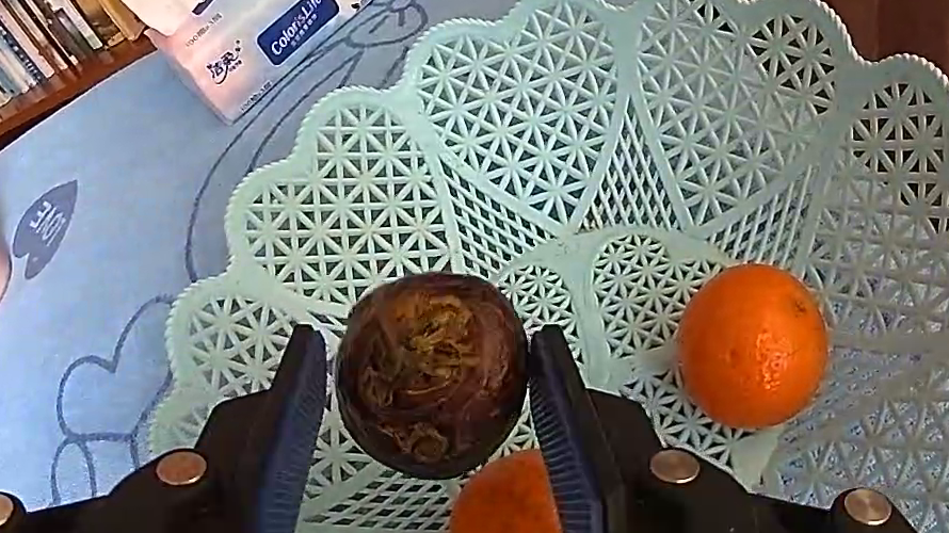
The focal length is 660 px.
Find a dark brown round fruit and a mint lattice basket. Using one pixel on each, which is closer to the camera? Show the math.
Dark brown round fruit: at (431, 355), depth ≈ 11.4 cm
Mint lattice basket: at (579, 152), depth ≈ 21.1 cm
Comparison: 11.4 < 21.1
Closer: dark brown round fruit
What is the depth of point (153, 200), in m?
0.324
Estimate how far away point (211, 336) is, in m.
0.178
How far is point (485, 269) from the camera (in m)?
0.213
